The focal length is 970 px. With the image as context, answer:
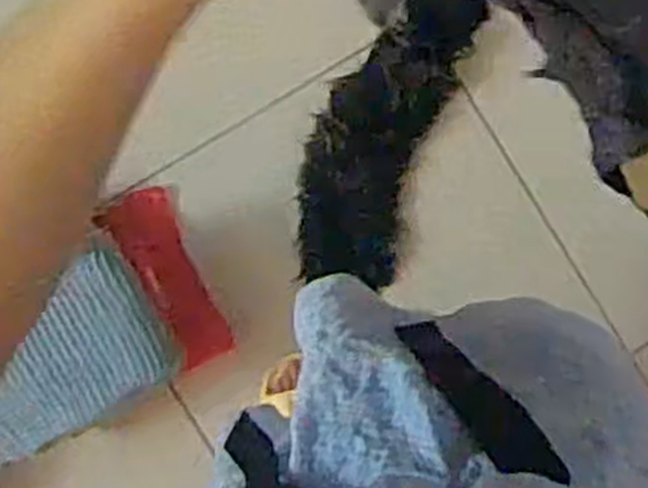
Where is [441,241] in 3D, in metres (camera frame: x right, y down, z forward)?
(0.176, -0.004, 1.445)

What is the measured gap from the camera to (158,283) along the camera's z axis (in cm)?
128.7

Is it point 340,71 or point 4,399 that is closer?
point 4,399

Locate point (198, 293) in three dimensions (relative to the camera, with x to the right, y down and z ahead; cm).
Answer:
(-17.2, 6.7, 133.3)

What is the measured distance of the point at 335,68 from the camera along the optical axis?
1445 mm

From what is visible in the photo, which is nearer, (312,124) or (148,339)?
(148,339)

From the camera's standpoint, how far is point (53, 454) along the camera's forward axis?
1237mm

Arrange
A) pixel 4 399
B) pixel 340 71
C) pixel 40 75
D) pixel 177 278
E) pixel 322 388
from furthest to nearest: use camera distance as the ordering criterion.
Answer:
pixel 340 71 > pixel 177 278 > pixel 4 399 > pixel 322 388 > pixel 40 75

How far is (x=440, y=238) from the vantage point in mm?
1444

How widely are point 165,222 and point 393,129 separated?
36.0 centimetres

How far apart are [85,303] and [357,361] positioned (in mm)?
686

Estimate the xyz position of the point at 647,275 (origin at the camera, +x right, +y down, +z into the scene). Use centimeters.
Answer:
(47.9, 4.7, 141.5)

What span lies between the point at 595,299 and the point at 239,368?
21.32 inches

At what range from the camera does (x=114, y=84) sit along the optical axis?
31.5 centimetres

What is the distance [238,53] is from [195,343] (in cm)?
66.0

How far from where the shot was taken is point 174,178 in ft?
4.633

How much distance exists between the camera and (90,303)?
1.235 meters

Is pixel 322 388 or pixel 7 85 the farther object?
pixel 322 388

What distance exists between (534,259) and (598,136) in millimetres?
800

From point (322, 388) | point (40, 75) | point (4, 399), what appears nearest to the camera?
point (40, 75)

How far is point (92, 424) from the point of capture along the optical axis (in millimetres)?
1266

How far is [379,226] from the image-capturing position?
1.425 metres

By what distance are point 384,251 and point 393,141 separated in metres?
0.162
